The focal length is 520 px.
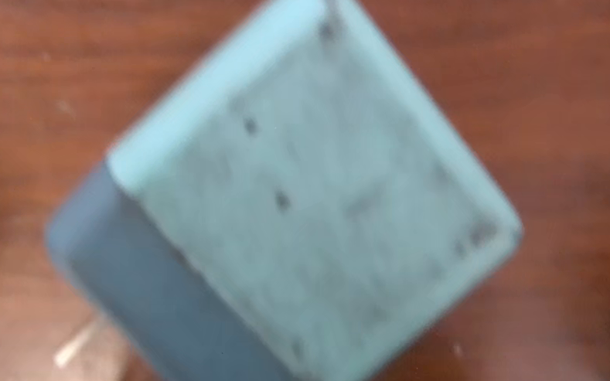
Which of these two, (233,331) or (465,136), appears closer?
(233,331)

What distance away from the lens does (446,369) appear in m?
0.10

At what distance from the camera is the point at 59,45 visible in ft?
0.25

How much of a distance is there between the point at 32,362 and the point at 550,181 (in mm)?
94

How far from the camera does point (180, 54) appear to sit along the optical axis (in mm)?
79

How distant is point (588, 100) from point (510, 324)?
0.04 metres

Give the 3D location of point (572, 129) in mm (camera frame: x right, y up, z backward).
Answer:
(41, 9, -85)

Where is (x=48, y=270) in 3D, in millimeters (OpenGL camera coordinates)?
(-45, -13, -87)

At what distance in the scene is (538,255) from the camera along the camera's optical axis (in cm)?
9.1

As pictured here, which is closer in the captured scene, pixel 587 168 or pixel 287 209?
pixel 287 209

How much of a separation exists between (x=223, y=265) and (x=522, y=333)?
0.193 feet

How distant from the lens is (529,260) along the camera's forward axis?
0.299ft

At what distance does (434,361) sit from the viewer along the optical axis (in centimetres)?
9.6

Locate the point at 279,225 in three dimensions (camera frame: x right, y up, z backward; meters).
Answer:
(-0.003, -0.004, -0.062)

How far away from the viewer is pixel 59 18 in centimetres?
7.6

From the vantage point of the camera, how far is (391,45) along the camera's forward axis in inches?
3.15

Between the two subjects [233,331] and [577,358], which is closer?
[233,331]

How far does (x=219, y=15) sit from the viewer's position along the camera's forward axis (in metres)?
0.08

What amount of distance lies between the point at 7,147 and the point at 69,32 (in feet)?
0.07
